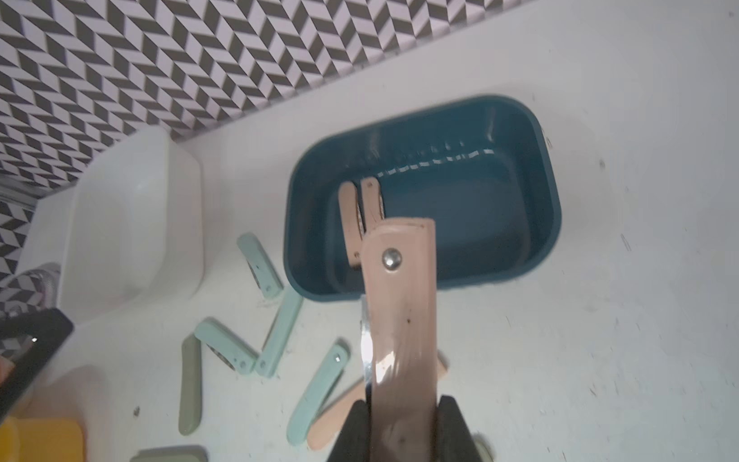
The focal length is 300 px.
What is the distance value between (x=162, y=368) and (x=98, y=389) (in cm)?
9.7

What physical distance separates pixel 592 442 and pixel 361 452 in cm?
25.2

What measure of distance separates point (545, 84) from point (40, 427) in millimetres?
660

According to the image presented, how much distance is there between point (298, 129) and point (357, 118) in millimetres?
87

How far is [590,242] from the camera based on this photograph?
0.886 ft

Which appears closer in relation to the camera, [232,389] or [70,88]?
[232,389]

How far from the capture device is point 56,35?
38.7cm

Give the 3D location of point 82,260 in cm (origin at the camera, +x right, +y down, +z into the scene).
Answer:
(-38.0, 3.7, 40.7)

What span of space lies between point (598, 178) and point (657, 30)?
181 mm

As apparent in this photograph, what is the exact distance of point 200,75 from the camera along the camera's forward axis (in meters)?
0.45

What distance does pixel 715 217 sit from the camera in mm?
249

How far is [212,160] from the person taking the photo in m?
0.46

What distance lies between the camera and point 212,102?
49.0 centimetres

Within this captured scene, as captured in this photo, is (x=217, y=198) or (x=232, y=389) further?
(x=217, y=198)

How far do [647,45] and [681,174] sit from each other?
0.483 ft

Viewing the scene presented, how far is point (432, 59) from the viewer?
0.40 meters

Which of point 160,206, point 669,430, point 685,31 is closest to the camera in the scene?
point 669,430

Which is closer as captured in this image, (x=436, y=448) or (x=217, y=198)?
(x=436, y=448)

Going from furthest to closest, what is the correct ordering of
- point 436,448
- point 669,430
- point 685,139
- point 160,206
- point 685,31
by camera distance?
point 160,206 → point 685,31 → point 685,139 → point 669,430 → point 436,448

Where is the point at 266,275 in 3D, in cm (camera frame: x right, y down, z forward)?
(-11.9, 4.9, 35.2)

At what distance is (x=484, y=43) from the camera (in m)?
0.39

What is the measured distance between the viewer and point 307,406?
0.29m

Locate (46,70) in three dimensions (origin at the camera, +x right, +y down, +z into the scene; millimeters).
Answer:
(-433, -199, 421)
